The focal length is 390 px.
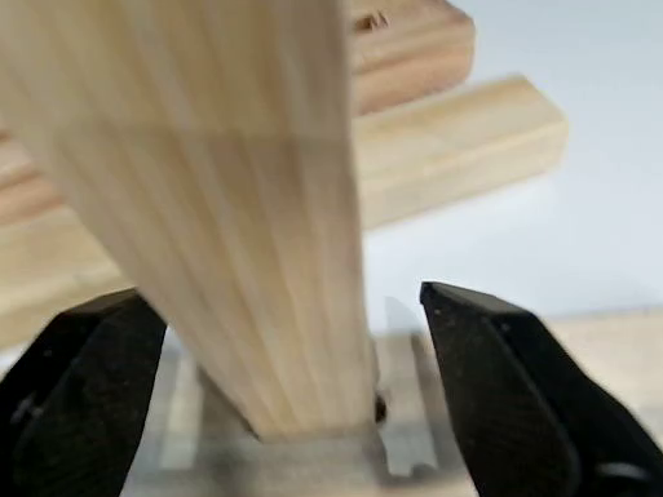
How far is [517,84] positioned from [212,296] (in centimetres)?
14.5

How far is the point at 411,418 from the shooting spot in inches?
3.69

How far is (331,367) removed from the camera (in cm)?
7.0

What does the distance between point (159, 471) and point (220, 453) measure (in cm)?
1.5

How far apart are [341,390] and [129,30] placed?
0.219ft

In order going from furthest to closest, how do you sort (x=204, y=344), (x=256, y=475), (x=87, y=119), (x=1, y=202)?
(x=1, y=202) > (x=256, y=475) > (x=204, y=344) > (x=87, y=119)

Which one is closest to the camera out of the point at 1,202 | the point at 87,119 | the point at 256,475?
the point at 87,119

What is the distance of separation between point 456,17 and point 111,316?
0.162m

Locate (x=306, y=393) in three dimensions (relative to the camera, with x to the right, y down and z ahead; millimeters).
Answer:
(-5, 28, 75)

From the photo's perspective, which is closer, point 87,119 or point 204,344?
point 87,119

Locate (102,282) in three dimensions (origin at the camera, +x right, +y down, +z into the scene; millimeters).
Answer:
(-68, 10, 114)

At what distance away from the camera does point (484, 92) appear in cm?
15.0

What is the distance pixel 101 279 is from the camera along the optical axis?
114 millimetres

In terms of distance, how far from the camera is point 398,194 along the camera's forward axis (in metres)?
0.132

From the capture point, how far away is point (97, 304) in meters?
0.072

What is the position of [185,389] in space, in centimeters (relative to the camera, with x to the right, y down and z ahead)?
(-3.9, 3.7, 10.1)

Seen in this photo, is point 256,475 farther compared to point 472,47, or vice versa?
point 472,47

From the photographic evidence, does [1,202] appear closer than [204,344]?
No

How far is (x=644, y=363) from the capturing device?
0.330 ft

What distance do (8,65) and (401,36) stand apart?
0.489 ft

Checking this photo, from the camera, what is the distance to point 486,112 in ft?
0.474

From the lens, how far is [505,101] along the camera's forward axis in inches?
5.78

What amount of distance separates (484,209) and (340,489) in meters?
0.098
